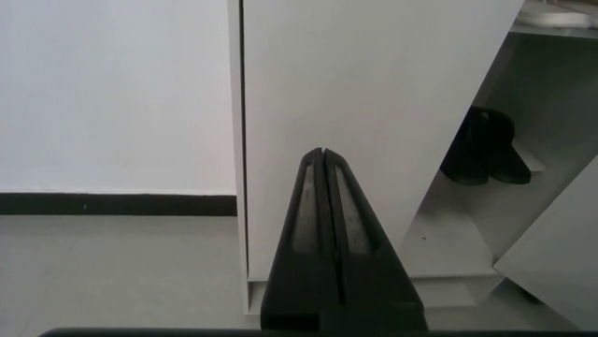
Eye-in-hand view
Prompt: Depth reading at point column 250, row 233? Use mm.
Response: I'd estimate 442 mm.

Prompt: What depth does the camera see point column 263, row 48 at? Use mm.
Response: Roughly 271 mm from the viewpoint.

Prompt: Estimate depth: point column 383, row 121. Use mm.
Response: Its depth is about 345 mm.

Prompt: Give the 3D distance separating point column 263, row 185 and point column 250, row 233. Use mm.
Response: They're about 97 mm apart.

